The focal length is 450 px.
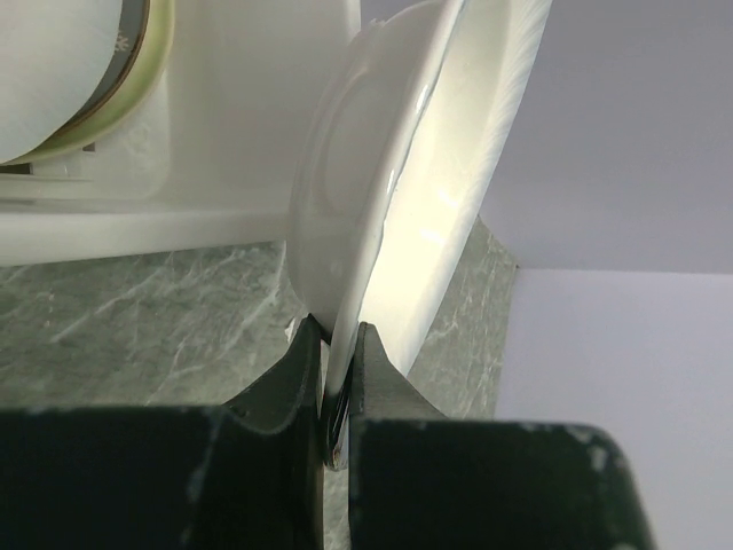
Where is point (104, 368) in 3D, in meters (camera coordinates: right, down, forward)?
(-0.171, 0.059, 0.292)

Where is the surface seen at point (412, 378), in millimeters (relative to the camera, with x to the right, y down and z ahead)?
(66, 139, 618)

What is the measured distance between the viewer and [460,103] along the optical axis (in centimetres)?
20.9

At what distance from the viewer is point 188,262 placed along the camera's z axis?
1.108ft

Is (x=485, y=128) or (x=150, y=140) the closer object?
(x=485, y=128)

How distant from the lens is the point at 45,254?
119 mm

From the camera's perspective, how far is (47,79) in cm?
16.5

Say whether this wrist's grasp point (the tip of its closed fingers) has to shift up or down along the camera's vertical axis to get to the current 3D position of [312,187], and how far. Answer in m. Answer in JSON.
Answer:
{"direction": "up", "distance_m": 0.045}

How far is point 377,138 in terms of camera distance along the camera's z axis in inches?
4.39

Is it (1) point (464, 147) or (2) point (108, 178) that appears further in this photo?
(2) point (108, 178)

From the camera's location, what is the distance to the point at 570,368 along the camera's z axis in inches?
34.39

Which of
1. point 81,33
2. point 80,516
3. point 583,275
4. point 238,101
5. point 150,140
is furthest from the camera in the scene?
point 583,275

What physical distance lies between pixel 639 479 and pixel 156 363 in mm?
815

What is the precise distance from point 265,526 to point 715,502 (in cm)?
92.1

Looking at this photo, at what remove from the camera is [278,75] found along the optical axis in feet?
0.807

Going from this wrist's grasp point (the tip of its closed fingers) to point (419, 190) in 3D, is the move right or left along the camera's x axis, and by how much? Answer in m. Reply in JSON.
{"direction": "right", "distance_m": 0.033}

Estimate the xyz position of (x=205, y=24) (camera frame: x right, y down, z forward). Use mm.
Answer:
(-97, -155, 271)

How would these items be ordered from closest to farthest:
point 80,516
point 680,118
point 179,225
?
point 80,516 → point 179,225 → point 680,118

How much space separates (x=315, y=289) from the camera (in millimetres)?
131

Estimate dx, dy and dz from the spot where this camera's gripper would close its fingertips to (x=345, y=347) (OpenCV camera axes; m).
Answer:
(0.001, 0.000, -0.037)

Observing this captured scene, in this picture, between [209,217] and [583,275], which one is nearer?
[209,217]

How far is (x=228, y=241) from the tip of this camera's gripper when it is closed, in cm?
5.7

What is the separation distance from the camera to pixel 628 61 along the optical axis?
0.412m

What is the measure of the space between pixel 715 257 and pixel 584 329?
0.812 feet

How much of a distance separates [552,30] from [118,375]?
1.485 feet

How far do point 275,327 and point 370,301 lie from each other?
22.6 centimetres

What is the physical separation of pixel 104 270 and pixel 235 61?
15.7 cm
